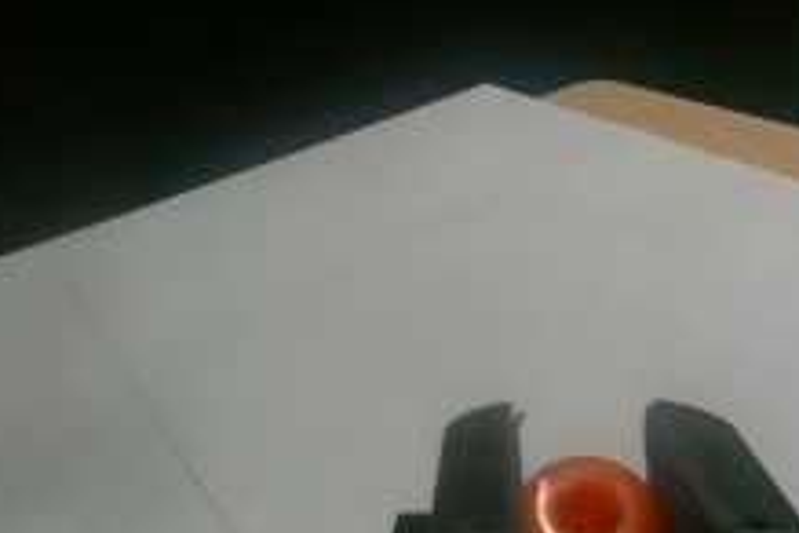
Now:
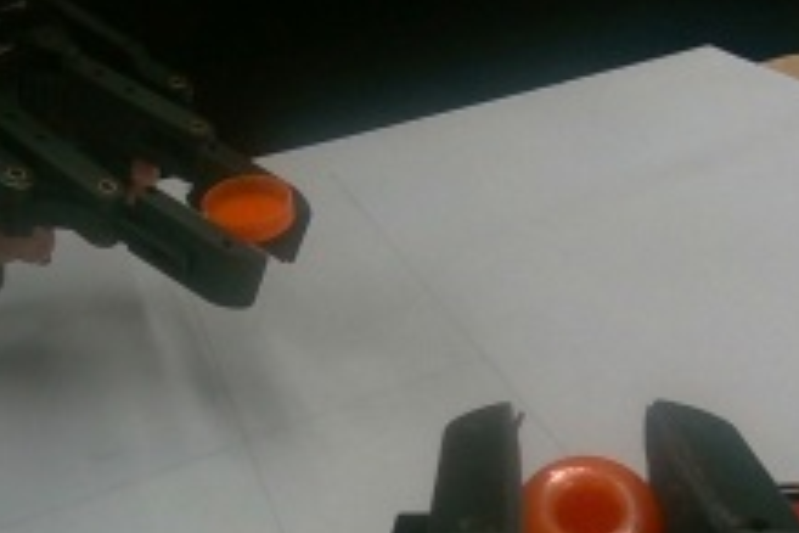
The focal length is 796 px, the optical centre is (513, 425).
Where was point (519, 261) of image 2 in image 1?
[255, 355]
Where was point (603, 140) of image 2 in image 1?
[365, 200]
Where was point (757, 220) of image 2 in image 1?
[520, 273]
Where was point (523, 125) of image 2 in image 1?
[280, 194]
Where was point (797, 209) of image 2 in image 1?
[564, 255]
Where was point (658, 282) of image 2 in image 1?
[407, 361]
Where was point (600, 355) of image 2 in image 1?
[331, 463]
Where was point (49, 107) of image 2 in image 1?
out of view
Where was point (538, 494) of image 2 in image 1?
on the gripper
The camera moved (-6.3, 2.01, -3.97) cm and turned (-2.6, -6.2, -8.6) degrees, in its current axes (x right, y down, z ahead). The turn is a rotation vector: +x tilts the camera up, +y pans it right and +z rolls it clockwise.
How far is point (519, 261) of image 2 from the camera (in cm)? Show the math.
Same point in image 1: (255, 355)
Lens distortion: small
With the camera's turn undone = (255, 355) rotated by (2.6, 6.2, 8.6) degrees = (361, 290)
Parallax in x = 361 − 519 = -158 px
Pixels from centre = 361 − 513 = -152 px
Depth = (focal length × move right − pixels from centre × move ahead) / parallax = (796 × (-6.3) − (-152) × (-3.97)) / (-158) = (-5014.8 − 603.44) / (-158) = -5618.24 / (-158) = 35.6 cm
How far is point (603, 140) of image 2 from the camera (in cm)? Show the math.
Same point in image 1: (365, 200)
Lens distortion: small
With the camera's turn undone = (365, 200) rotated by (2.6, 6.2, 8.6) degrees = (489, 150)
Parallax in x = 489 − 603 = -114 px
Pixels from centre = 489 − 513 = -24 px
Depth = (focal length × move right − pixels from centre × move ahead) / parallax = (796 × (-6.3) − (-24) × (-3.97)) / (-114) = (-5014.8 − 95.28) / (-114) = -5110.08 / (-114) = 44.8 cm
